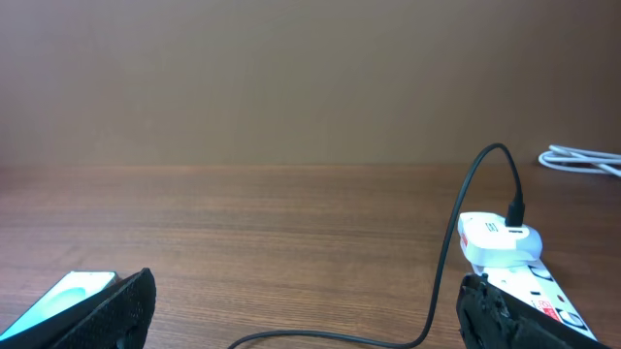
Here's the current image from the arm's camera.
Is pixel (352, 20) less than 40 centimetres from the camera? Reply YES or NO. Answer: NO
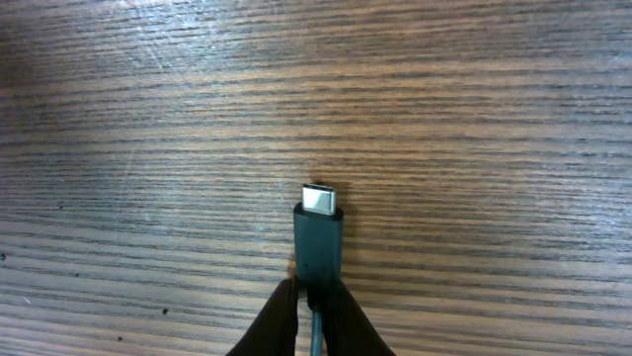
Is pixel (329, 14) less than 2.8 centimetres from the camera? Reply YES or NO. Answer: NO
